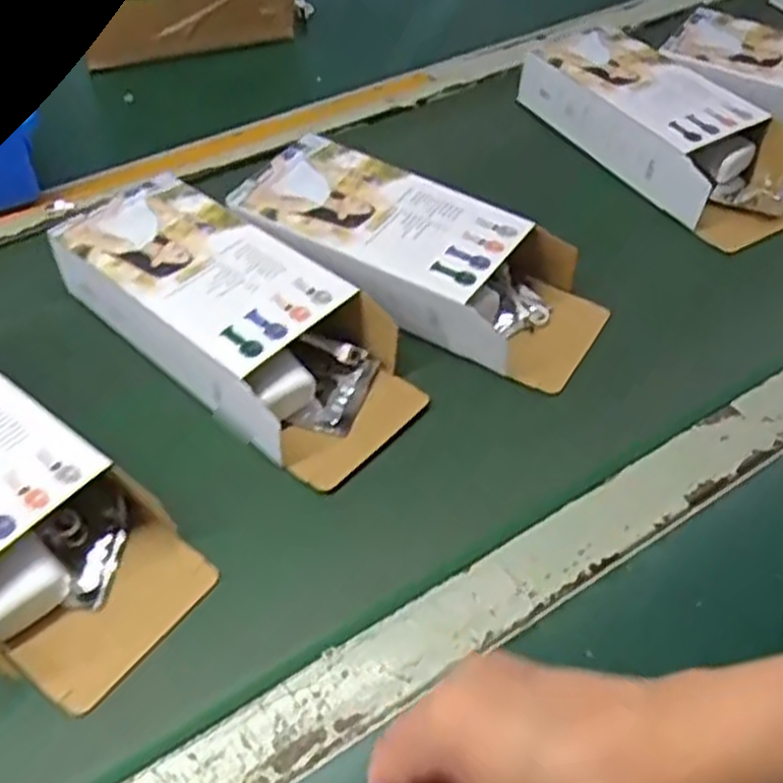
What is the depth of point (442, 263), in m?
0.524
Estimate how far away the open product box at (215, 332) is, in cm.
50.9
